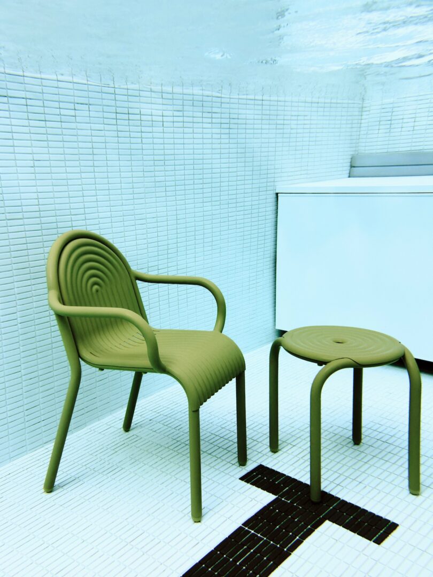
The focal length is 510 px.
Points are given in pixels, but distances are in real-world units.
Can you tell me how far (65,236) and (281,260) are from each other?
155 centimetres

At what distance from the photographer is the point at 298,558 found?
140 cm

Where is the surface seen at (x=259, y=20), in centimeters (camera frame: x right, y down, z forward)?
(10, -61, 114)

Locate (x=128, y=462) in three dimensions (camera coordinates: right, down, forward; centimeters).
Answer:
(-33, 66, 190)

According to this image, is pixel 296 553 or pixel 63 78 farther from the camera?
pixel 63 78

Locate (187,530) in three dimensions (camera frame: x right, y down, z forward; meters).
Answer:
(-0.09, 0.73, 1.52)

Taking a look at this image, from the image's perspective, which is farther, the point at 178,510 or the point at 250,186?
the point at 250,186

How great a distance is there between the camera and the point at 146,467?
1868 millimetres

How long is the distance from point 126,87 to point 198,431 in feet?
4.71

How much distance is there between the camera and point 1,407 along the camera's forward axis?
189cm

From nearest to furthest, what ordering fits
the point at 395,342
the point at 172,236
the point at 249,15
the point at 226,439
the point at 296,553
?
the point at 249,15 → the point at 296,553 → the point at 395,342 → the point at 226,439 → the point at 172,236

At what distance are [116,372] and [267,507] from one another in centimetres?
97

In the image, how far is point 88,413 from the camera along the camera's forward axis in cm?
220

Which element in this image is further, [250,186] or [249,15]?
[250,186]

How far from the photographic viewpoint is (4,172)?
1.78 m

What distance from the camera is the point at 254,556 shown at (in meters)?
1.41

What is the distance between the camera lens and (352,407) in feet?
7.57

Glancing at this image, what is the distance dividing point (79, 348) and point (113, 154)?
2.86 feet

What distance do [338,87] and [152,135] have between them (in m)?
0.88

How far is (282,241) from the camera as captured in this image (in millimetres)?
2982

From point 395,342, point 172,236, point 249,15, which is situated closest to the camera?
point 249,15

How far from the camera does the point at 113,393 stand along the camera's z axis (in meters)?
2.29

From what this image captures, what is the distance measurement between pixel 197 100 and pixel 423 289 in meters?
1.43
